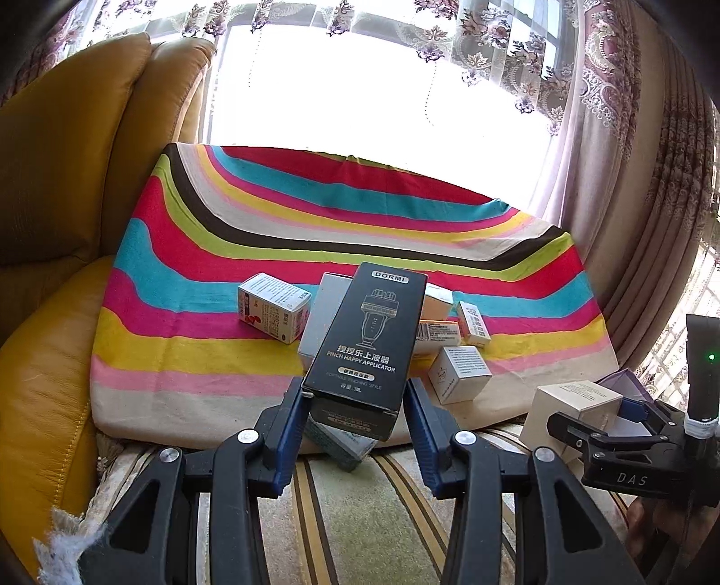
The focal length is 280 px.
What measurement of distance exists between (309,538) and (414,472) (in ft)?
0.306

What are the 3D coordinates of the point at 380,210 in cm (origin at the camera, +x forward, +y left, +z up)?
(65.4, -6.1, 24.9)

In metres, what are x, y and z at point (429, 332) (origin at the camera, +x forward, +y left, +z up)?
(0.244, -0.068, -0.020)

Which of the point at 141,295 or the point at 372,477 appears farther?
the point at 141,295

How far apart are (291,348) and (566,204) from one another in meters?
0.717

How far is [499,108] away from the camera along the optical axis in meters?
0.566

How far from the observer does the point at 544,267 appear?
0.534m

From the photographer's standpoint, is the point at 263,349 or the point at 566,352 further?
the point at 566,352

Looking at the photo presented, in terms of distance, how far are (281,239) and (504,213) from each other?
25.12 inches

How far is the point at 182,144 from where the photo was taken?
30.8 cm

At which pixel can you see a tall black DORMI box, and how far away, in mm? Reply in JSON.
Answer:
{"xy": [366, 342], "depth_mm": 114}

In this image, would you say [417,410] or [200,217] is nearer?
[417,410]

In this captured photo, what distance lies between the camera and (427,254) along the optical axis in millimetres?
548

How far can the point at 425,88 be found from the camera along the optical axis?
1.753ft

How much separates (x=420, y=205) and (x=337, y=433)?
2.155 ft

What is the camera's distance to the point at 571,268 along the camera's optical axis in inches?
19.24

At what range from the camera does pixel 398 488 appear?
15.6 cm

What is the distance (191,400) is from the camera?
186 millimetres
